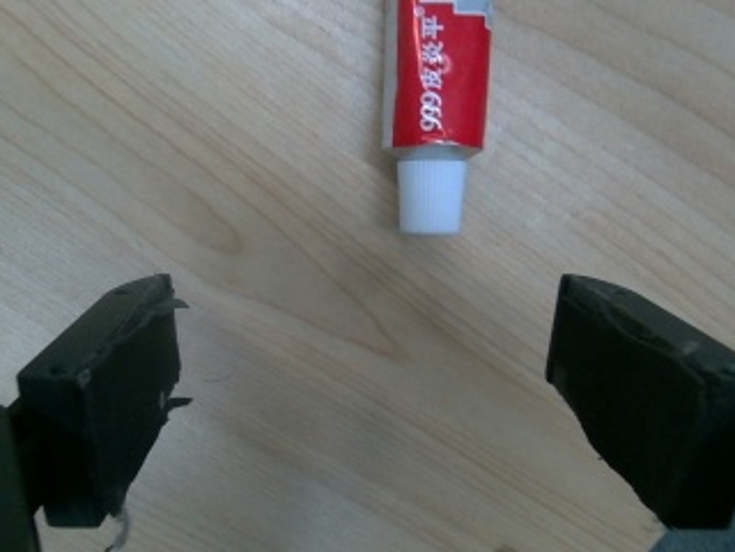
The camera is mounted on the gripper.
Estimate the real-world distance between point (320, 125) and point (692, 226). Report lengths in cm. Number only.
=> 9.9
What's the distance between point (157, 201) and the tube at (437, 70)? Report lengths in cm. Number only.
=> 6.8
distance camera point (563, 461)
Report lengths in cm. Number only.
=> 14.3
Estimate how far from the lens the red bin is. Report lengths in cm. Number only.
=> Can't see any red bin.
